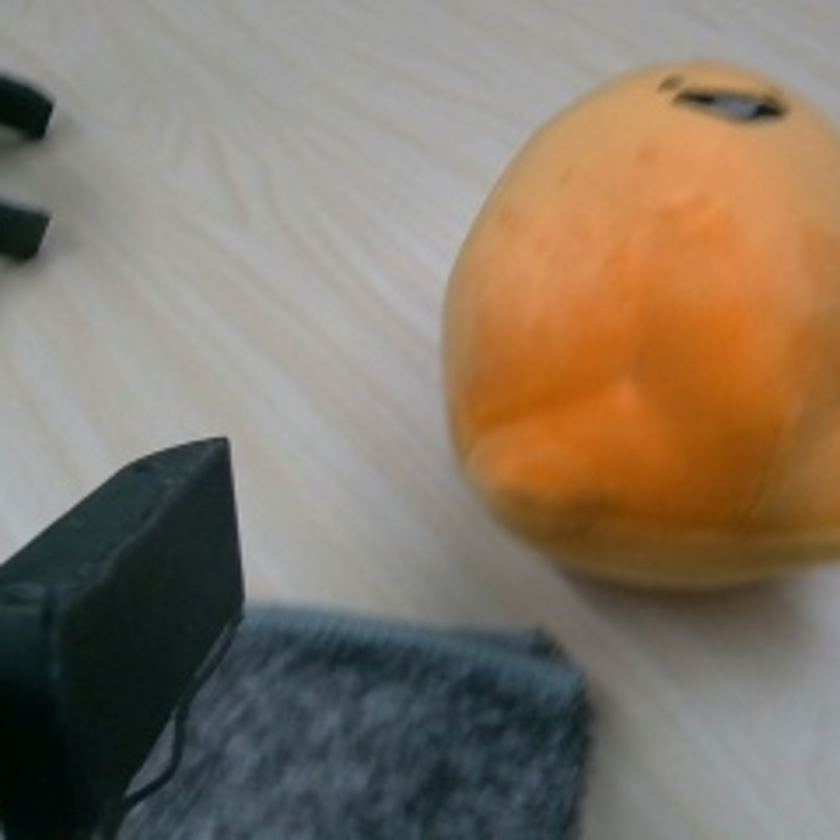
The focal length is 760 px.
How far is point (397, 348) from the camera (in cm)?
28.1
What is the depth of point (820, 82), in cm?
35.1
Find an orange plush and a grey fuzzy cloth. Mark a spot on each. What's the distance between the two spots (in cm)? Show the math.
Orange plush: at (684, 400), depth ≈ 15.7 cm
Grey fuzzy cloth: at (376, 726), depth ≈ 19.5 cm
Gap across the image ≈ 10.8 cm
Depth gap = 19.5 − 15.7 = 3.8 cm
Distance = √(gap across the image² + depth gap²) = √(10.8² + 3.8²) = 11.4 cm
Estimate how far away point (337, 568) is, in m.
0.24
